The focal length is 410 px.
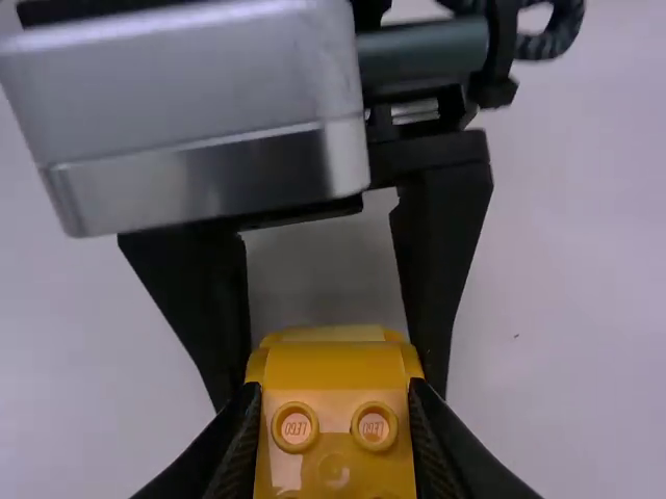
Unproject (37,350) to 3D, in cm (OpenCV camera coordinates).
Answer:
(-11.9, 3.9, 16.3)

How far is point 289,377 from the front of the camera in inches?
3.62

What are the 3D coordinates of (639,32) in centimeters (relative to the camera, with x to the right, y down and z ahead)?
(22.2, -16.2, 29.5)

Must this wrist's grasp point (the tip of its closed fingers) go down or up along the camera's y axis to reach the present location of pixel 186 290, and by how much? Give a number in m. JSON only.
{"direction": "up", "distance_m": 0.025}

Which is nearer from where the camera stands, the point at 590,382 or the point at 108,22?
the point at 108,22

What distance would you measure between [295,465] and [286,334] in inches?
1.72

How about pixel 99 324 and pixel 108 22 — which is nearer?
pixel 108 22

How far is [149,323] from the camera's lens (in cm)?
16.9

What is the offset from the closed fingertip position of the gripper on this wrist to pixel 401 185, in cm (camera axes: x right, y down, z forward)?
(1.8, -5.4, 1.9)

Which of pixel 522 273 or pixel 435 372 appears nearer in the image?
pixel 435 372

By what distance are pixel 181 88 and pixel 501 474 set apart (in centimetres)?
6.5

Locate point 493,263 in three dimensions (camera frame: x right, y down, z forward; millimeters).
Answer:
(72, 4, 185)

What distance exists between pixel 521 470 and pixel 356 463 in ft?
0.288

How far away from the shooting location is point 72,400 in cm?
15.2

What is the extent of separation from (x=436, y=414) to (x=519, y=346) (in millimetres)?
105

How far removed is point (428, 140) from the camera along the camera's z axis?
10.6cm

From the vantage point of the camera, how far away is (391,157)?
10.7 cm

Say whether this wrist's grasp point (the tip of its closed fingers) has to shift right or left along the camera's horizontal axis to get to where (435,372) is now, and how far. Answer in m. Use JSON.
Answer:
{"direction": "right", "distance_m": 0.031}

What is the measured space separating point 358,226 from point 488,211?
0.215 ft

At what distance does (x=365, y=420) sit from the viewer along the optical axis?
0.086 m

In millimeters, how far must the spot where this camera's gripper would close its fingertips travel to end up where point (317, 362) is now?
11

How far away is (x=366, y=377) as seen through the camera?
0.092 metres

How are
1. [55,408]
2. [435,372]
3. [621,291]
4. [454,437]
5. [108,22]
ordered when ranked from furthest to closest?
[621,291], [55,408], [435,372], [454,437], [108,22]

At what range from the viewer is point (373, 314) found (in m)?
0.172

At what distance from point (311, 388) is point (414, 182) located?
0.194 ft

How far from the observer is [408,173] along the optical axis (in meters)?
0.107

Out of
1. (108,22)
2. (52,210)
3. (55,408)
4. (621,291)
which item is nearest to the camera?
(108,22)
